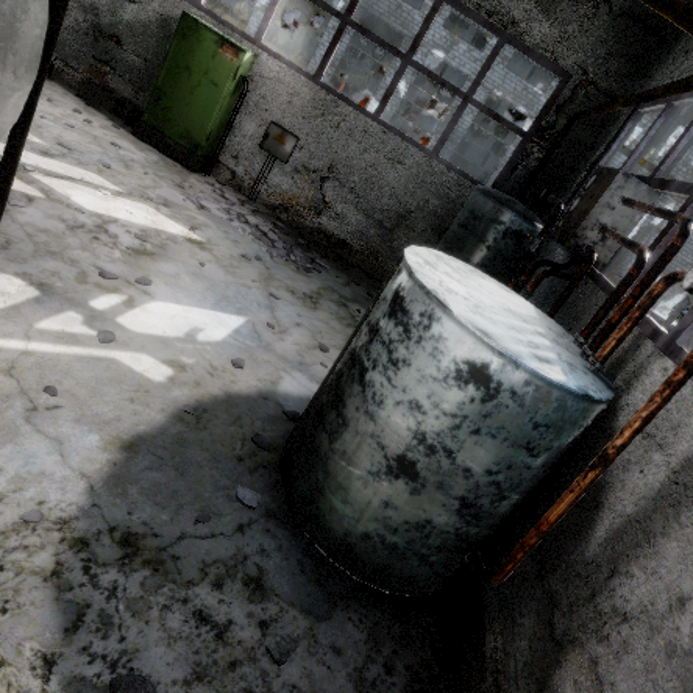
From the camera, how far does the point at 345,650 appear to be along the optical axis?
3511mm

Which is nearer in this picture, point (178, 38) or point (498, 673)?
point (498, 673)

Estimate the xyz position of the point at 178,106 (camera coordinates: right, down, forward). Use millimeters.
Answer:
(-3110, -4546, 9391)

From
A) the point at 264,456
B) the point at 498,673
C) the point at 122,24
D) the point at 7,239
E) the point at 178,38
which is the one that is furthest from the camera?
the point at 122,24

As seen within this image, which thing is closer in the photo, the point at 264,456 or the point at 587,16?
the point at 264,456

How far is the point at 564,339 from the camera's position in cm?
421

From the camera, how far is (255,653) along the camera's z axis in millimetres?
3233

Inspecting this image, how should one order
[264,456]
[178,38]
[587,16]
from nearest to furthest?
[264,456] < [587,16] < [178,38]

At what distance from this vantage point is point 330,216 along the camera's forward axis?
1000 cm

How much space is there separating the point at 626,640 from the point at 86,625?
2796 millimetres

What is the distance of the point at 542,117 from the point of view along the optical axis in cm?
845

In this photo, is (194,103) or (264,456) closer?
(264,456)

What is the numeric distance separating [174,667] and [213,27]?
32.1 ft

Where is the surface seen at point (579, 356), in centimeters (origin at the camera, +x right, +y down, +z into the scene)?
(195, 7, 398)

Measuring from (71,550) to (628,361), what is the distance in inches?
157

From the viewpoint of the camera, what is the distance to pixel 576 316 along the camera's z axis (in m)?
5.13

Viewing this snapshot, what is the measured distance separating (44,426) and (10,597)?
1.21m

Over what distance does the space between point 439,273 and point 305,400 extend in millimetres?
2349

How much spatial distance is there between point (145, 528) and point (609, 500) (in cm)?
301

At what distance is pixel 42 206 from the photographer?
240 inches

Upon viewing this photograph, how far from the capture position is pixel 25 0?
10.8ft

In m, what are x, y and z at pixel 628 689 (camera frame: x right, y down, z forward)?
(1.33, 1.59, 2.37)

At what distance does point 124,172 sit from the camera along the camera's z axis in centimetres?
811
